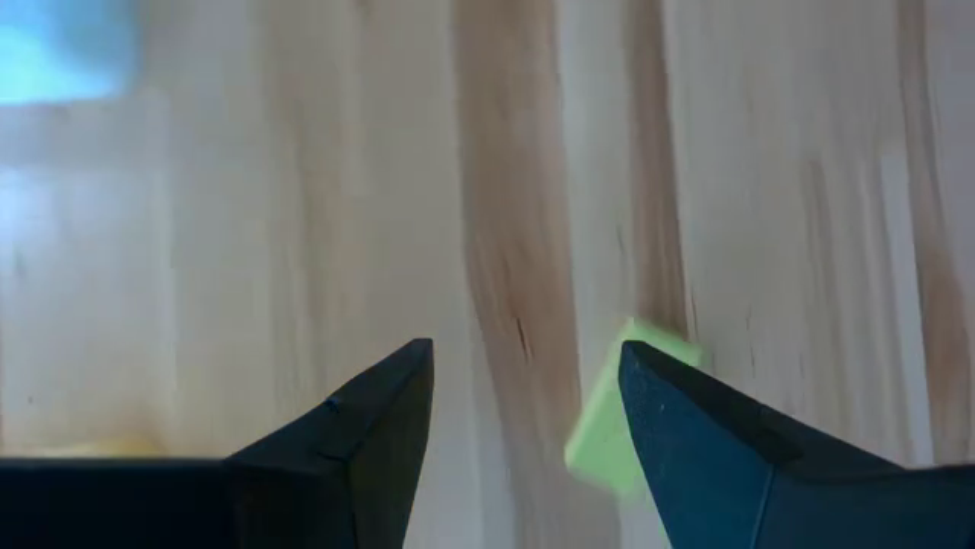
i need the depth for the yellow-green block at pixel x=611, y=435
(in inches) Digits only. 7.8
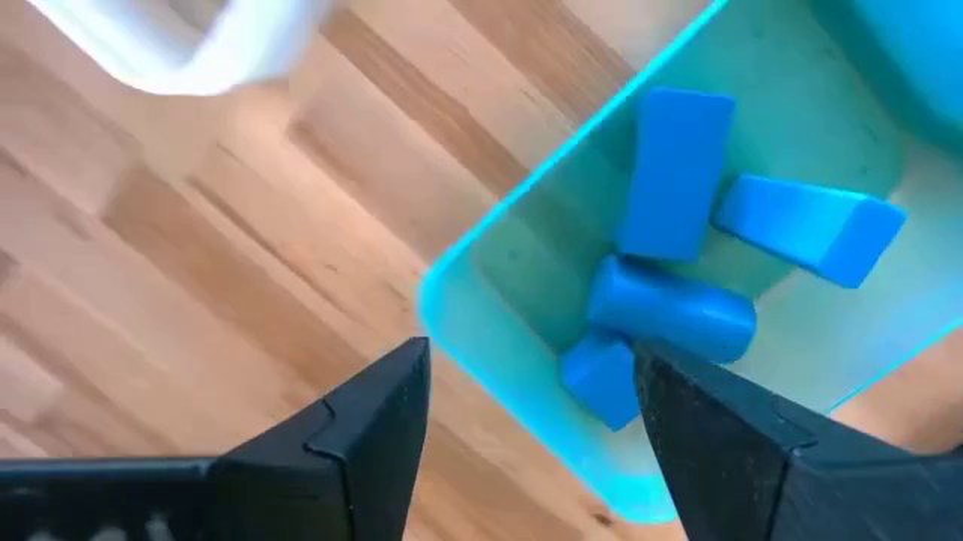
i need the depth for the teal bin at pixel x=497, y=239
(in inches) Digits only. 8.7
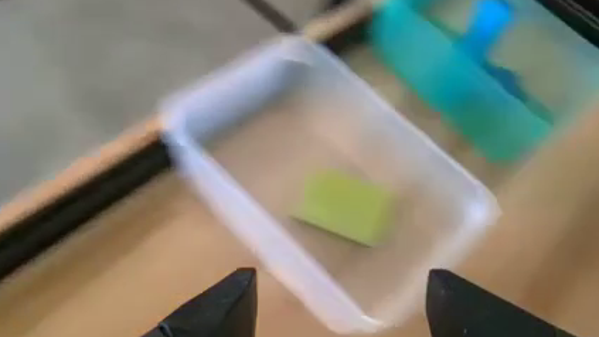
i need the depth for the blue block at pixel x=485, y=24
(in inches) Digits only. 15.8
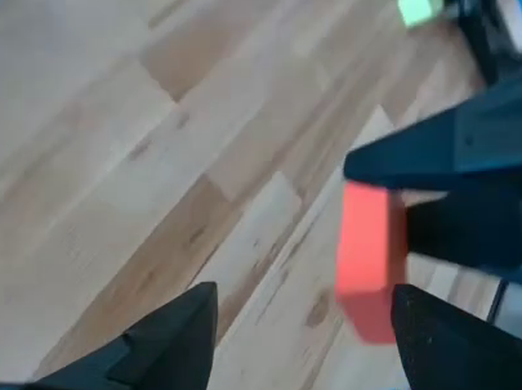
i need the depth for the block at pixel x=365, y=279
(in inches) Digits only. 4.5
